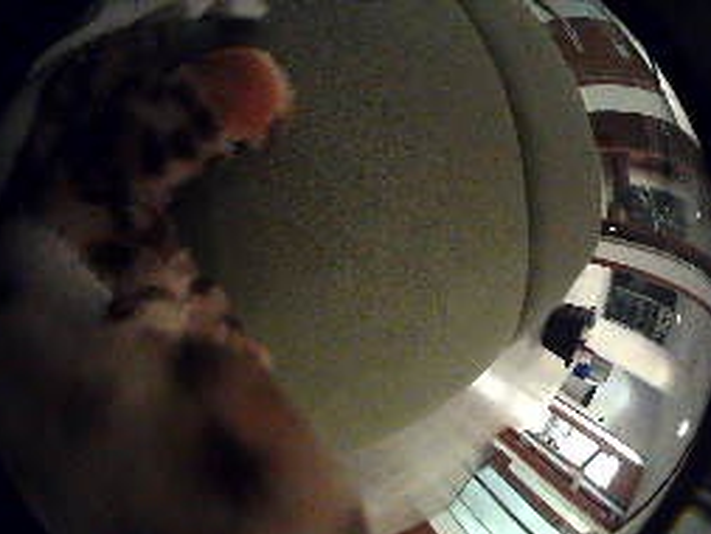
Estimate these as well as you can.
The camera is 80 mm above the table.
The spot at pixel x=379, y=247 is 0 mm above the table.
